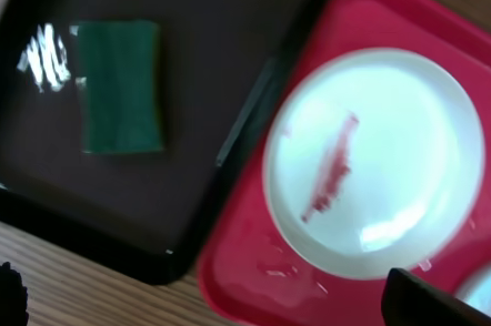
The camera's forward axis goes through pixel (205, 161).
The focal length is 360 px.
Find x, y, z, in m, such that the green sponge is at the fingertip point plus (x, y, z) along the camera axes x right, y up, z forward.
(-0.057, 0.113, 0.149)
